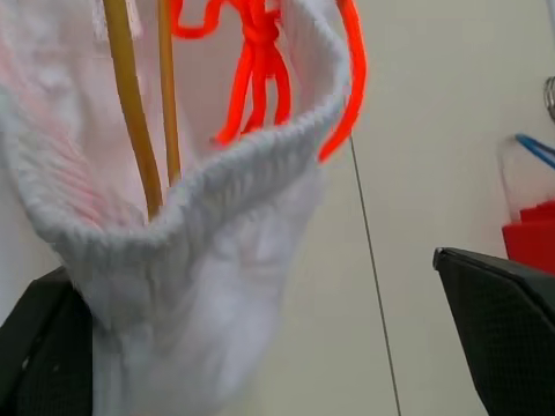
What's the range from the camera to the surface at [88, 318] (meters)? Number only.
0.071
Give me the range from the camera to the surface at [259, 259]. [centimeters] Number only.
8.2
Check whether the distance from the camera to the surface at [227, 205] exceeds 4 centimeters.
yes
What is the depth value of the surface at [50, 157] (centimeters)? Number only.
6.6
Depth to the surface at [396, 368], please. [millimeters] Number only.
316
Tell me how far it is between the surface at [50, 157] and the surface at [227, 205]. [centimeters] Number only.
2.8
